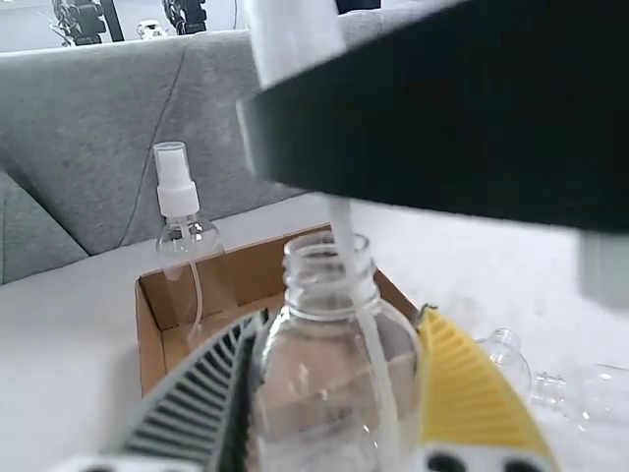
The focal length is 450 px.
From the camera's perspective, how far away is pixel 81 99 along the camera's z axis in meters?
0.391

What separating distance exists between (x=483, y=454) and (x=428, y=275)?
0.257 meters

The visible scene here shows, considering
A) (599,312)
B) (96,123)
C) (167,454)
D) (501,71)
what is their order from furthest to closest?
(96,123)
(599,312)
(167,454)
(501,71)

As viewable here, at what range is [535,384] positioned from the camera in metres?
0.247

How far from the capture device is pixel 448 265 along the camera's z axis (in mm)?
330

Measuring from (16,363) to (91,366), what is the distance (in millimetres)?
52

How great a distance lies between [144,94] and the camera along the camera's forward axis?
41.1 cm

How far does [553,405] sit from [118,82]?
0.405 metres

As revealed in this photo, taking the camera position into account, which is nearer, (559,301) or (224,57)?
(559,301)

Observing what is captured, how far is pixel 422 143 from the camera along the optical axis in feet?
0.176

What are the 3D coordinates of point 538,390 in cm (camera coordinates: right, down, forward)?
(12.6, 8.7, 24.5)

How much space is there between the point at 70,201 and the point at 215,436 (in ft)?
1.334

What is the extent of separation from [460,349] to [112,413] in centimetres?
24.4

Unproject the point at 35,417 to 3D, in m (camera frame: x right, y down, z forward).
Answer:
(-0.162, 0.112, 0.269)

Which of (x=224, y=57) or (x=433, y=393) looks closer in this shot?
(x=433, y=393)

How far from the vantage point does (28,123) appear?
38.1cm

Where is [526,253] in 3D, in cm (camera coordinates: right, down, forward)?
(16.7, 1.7, 34.0)

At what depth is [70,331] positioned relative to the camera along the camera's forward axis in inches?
12.85

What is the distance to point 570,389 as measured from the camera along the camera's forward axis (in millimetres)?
245

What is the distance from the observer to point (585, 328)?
27.9cm

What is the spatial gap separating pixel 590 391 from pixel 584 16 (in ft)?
0.857

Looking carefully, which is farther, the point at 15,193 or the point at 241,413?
the point at 15,193

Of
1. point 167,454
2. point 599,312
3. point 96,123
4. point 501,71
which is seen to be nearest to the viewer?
point 501,71
